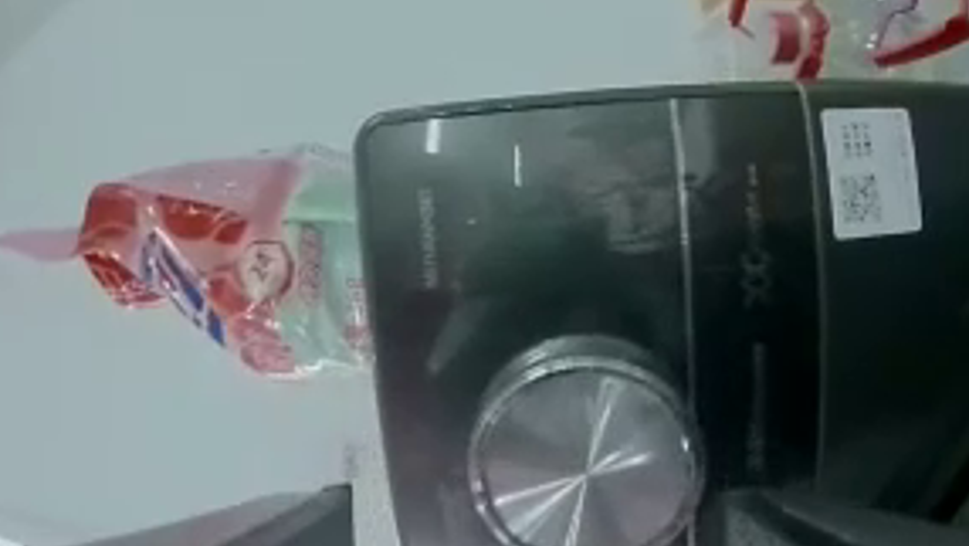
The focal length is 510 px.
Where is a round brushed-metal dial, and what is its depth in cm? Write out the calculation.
Position in the image: (584, 452)
Opposite edges: (469, 456), (699, 456)
Apparent span = 699 - 469 = 230 px
Actual span ≈ 6.2 cm
Depth = focal length × actual span / apparent span = 510 × 6.2 / 230 = 13.7 cm
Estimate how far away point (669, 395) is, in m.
0.129
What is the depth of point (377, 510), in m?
0.982
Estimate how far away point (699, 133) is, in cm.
14.1
